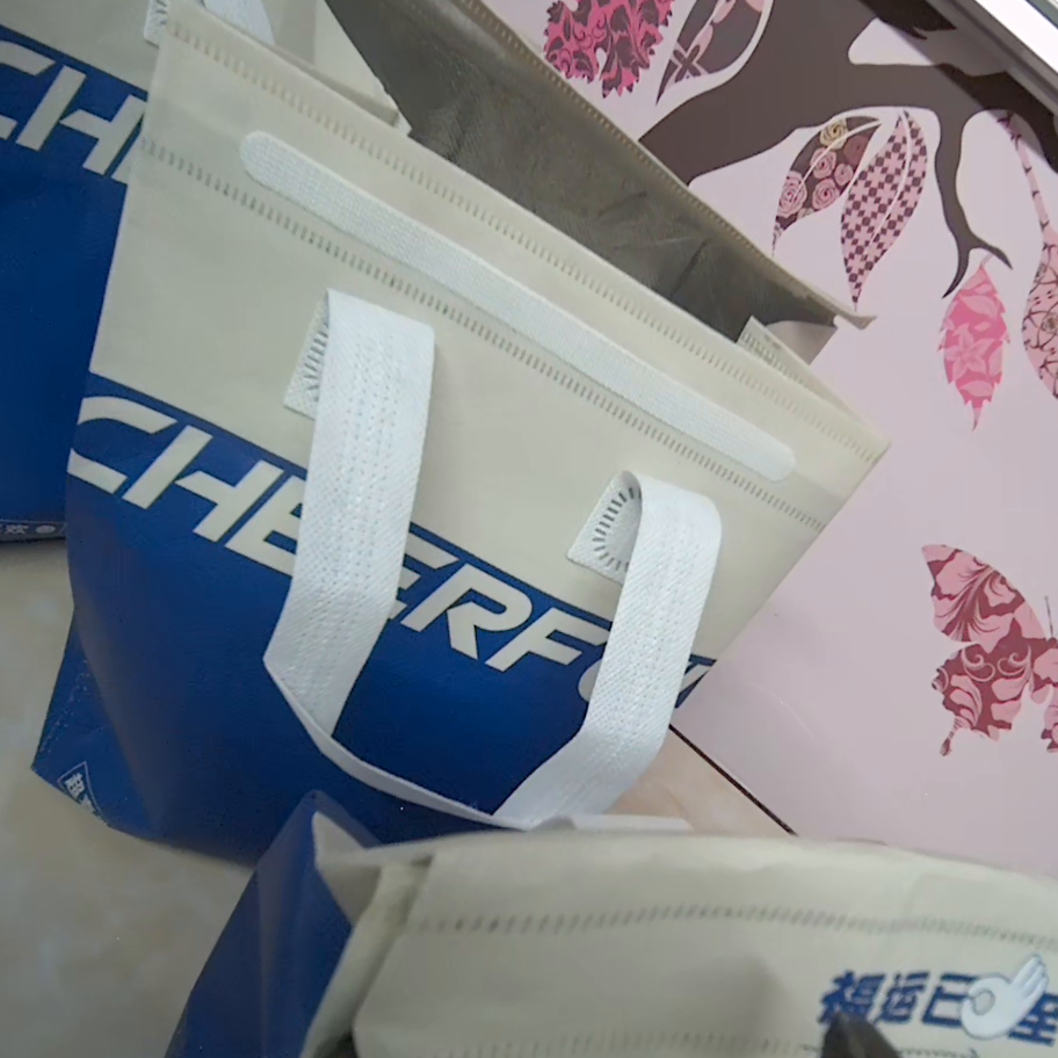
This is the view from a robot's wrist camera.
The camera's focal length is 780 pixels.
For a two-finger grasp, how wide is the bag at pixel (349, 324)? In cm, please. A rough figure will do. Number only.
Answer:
17
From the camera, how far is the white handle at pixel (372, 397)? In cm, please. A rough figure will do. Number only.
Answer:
19
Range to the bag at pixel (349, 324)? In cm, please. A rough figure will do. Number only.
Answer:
19
